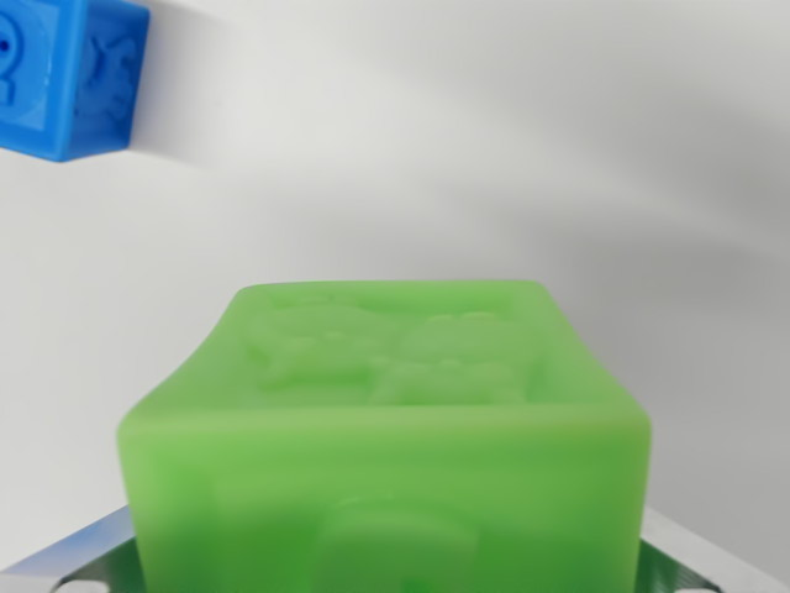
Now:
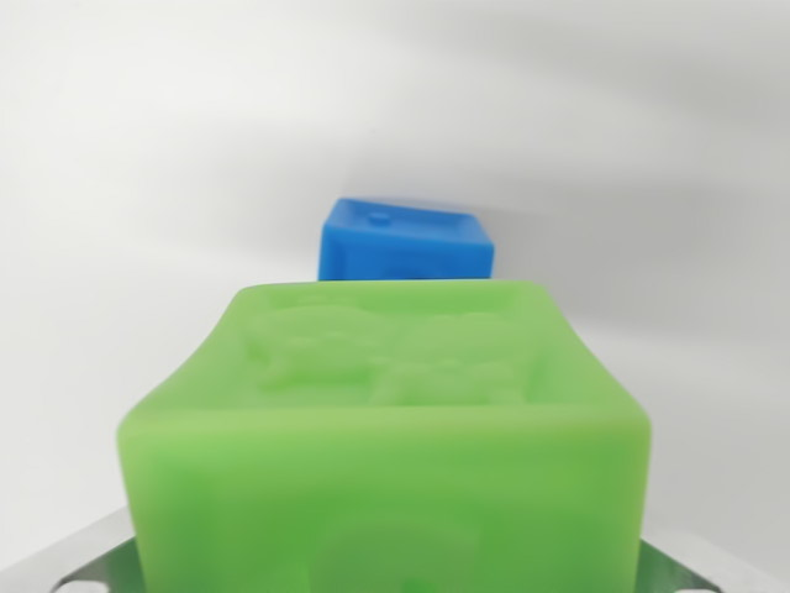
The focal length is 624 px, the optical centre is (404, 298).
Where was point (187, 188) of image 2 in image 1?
out of view
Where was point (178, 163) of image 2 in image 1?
out of view
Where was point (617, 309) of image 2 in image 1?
[296, 139]
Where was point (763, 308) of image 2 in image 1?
[440, 161]
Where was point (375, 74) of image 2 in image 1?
out of view
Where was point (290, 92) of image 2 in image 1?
out of view
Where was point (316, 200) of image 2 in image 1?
out of view
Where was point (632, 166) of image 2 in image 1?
out of view
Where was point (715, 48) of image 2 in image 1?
out of view
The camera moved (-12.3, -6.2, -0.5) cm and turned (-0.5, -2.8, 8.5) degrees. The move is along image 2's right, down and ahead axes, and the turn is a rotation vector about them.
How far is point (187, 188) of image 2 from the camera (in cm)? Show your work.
Match in image 1: out of view, so can't triangulate
Depth by eye: about 23.9 cm
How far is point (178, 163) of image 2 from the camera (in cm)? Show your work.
Match in image 1: out of view, so can't triangulate
Depth by eye: about 23.6 cm
